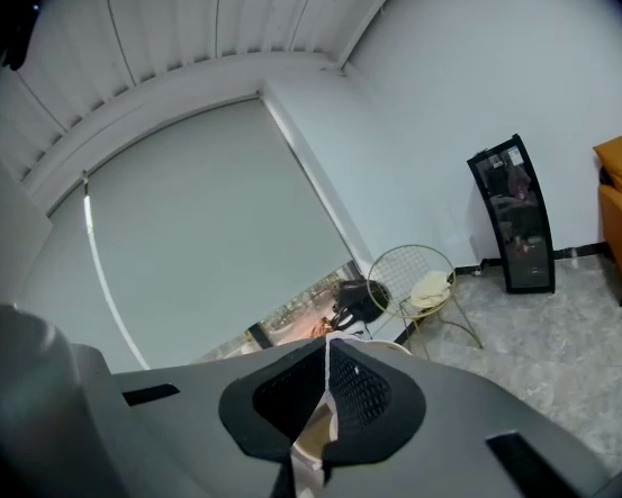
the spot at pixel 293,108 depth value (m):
1.162
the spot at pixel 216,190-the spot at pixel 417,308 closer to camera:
spot at pixel 417,308
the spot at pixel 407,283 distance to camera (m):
1.116
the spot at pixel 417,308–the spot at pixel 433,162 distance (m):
1.319
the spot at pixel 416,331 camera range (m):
1.134
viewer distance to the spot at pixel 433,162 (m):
1.238
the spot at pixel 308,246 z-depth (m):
1.222
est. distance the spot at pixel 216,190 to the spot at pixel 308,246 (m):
0.765
